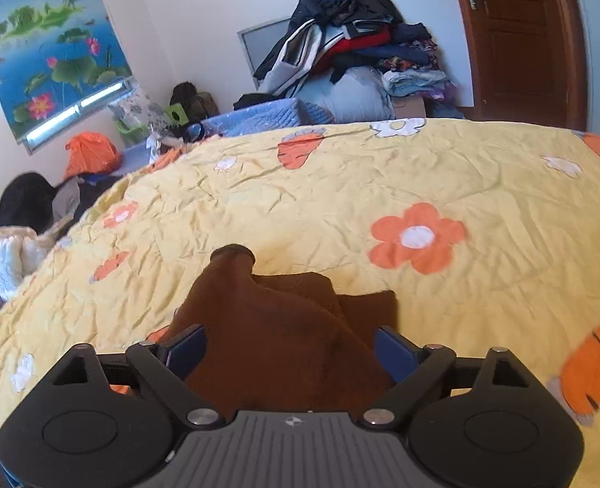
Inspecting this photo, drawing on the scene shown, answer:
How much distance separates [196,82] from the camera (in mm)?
2685

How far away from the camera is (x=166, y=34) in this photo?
2.324 metres

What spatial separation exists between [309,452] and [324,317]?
151 mm

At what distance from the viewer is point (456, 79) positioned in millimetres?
1849

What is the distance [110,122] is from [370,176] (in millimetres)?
2610

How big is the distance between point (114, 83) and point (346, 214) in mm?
2807

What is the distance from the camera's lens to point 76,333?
31.2 centimetres

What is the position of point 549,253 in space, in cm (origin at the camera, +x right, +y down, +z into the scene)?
(22.9, 0.5, 20.5)

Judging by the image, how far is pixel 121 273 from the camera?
1.275ft

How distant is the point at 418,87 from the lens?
166.3 centimetres

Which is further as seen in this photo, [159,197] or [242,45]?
[242,45]

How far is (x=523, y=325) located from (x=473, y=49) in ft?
7.874

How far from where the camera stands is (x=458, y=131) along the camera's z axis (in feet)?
1.427

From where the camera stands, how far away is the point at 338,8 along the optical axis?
4.704 feet

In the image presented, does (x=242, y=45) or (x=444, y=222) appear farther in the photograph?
(x=242, y=45)

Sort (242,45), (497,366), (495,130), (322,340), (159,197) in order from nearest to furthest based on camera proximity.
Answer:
1. (497,366)
2. (322,340)
3. (495,130)
4. (159,197)
5. (242,45)

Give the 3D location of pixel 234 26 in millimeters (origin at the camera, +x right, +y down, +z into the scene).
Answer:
(-578, -1978, 2153)

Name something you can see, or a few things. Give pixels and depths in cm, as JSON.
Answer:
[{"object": "bedspread", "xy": [336, 199], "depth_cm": 37.4}, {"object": "garment", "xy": [272, 336], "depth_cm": 20.4}]
